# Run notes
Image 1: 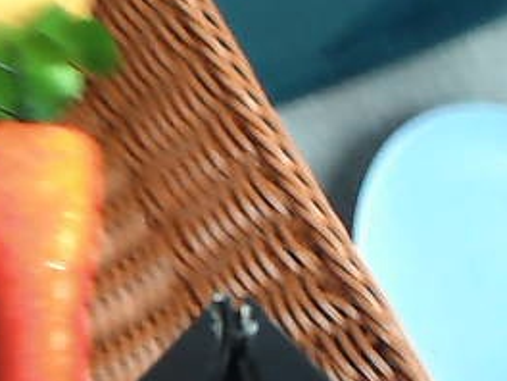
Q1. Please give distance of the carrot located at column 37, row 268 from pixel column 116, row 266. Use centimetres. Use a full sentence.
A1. A straight line from the carrot located at column 37, row 268 to pixel column 116, row 266 would be 5.2 cm long.

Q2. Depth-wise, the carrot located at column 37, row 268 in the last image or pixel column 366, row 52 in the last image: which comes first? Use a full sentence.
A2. In the depth comparison of the carrot located at column 37, row 268 in the last image and pixel column 366, row 52 in the last image, the closer one is the carrot located at column 37, row 268 in the last image.

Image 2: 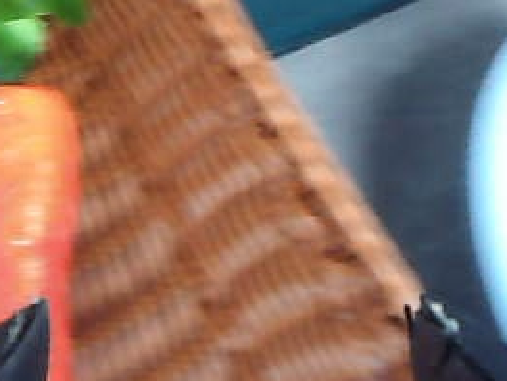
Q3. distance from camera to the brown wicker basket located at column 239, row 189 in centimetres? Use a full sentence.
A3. In camera coordinates, the brown wicker basket located at column 239, row 189 has a depth of 27.1 cm.

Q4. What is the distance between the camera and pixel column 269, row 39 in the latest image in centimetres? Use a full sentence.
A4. Pixel column 269, row 39 in the latest image sits 34.5 cm from the camera.

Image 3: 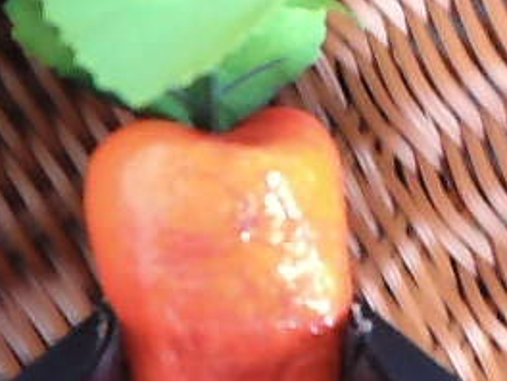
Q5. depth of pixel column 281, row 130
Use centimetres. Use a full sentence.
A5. Relative to the camera, pixel column 281, row 130 sits at a depth of 11.3 cm.

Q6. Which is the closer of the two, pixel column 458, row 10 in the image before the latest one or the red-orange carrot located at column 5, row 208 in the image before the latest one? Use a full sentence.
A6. The nearer to the camera, of pixel column 458, row 10 in the image before the latest one and the red-orange carrot located at column 5, row 208 in the image before the latest one, is the red-orange carrot located at column 5, row 208 in the image before the latest one.

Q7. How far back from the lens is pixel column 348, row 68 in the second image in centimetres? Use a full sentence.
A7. Pixel column 348, row 68 in the second image sits 35.8 cm from the camera.

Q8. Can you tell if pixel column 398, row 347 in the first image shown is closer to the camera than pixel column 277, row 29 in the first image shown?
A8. Yes

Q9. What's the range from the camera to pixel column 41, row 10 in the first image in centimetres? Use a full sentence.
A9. Seen from the camera, pixel column 41, row 10 in the first image lies at a depth of 28.3 cm.

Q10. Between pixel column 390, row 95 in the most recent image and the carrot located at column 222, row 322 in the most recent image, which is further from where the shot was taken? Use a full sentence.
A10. From the camera's viewpoint, the farther of the carrot located at column 222, row 322 in the most recent image and pixel column 390, row 95 in the most recent image is pixel column 390, row 95 in the most recent image.

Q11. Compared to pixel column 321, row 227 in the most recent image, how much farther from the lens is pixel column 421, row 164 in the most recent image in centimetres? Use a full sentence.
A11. The extra depth of pixel column 421, row 164 in the most recent image over pixel column 321, row 227 in the most recent image is 4.3 cm.

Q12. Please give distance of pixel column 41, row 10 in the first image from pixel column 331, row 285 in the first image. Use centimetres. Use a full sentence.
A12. From pixel column 41, row 10 in the first image to pixel column 331, row 285 in the first image it is 13.1 cm.

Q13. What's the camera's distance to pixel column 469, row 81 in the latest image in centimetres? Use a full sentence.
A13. Pixel column 469, row 81 in the latest image sits 14.1 cm from the camera.

